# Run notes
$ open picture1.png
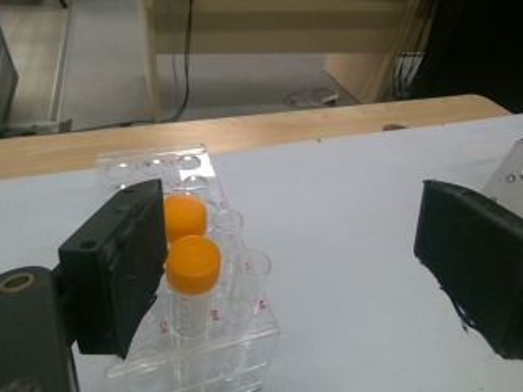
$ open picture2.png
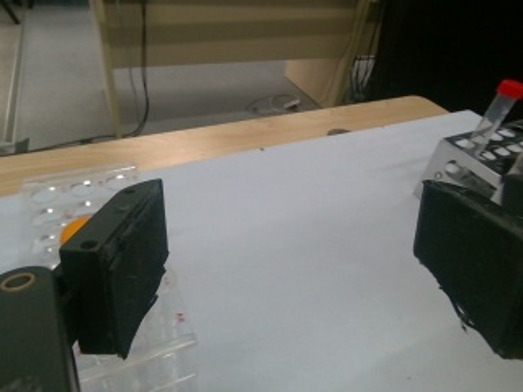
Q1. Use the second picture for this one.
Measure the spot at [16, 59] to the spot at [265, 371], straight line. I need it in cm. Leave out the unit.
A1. 258

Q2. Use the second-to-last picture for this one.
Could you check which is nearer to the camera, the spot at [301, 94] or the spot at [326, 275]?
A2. spot at [326, 275]

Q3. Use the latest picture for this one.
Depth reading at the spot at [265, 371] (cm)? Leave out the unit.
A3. 24

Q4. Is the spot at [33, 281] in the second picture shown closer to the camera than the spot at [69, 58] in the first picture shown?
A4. Yep.

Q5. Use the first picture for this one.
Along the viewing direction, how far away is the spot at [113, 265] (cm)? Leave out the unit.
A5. 7

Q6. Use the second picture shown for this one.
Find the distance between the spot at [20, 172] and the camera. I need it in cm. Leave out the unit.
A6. 38

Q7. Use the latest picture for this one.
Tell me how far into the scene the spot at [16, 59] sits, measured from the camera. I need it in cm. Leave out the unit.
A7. 212

